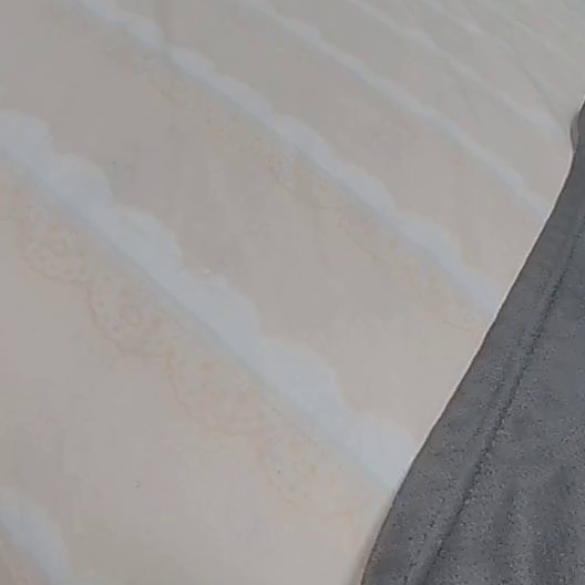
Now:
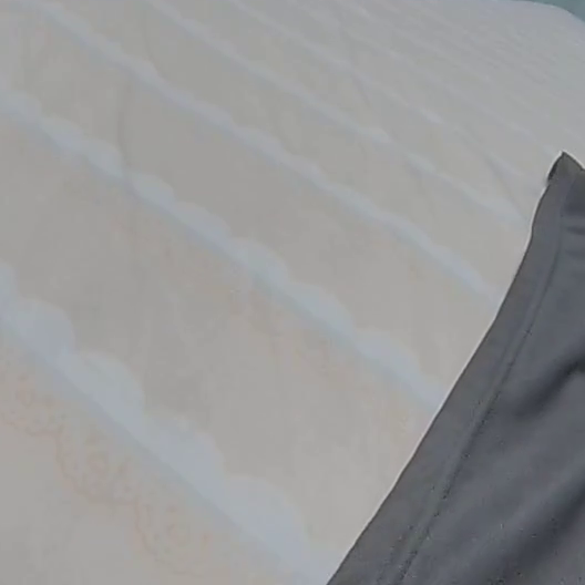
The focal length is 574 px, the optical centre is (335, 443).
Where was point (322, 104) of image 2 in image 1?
[365, 4]
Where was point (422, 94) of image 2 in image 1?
[465, 7]
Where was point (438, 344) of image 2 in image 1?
[480, 236]
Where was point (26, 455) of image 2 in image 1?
[54, 304]
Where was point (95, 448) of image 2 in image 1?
[128, 299]
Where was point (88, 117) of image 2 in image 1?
out of view
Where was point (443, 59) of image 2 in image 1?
out of view
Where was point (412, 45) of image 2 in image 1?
out of view
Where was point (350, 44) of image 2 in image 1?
out of view
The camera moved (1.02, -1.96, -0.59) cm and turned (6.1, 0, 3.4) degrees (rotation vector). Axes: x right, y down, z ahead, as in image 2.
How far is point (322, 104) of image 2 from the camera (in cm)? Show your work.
Match in image 1: (365, 4)
Lens distortion: too large to triangulate
Estimated depth ~ 30.4 cm
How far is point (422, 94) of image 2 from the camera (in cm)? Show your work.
Match in image 1: (465, 7)
Lens distortion: too large to triangulate
Estimated depth ~ 36.8 cm
